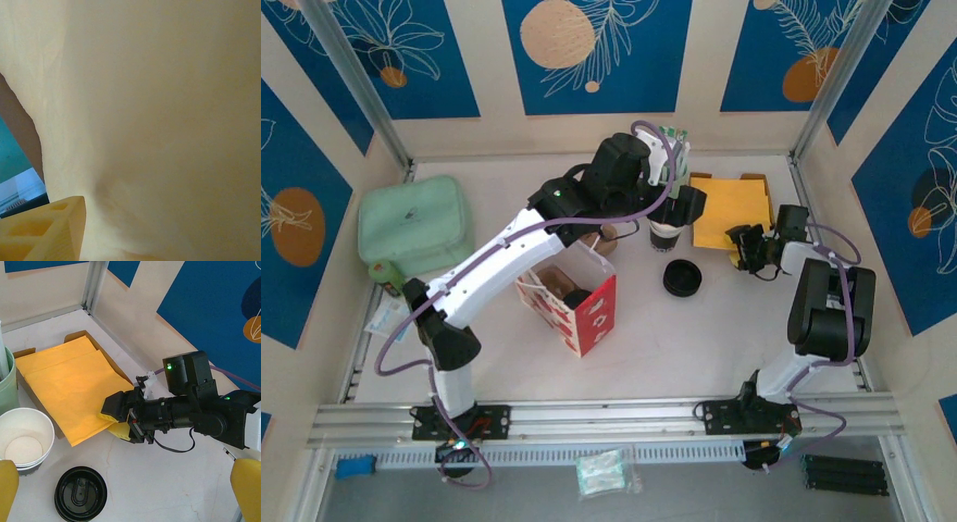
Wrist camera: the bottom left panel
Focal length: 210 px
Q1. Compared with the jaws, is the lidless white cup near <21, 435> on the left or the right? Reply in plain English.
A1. The lidless white cup near <21, 435> is positioned to the gripper's left.

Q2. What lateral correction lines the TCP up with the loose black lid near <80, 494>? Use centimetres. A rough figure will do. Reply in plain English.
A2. The side-to-side move that centers the gripper on the loose black lid near <80, 494> is 7 centimetres to the left.

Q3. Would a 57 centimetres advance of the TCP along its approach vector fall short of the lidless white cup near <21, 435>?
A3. No

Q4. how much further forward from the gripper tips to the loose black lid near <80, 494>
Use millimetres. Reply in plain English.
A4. The forward distance from the fingertips along the tool axis to the loose black lid near <80, 494> is 193 millimetres.

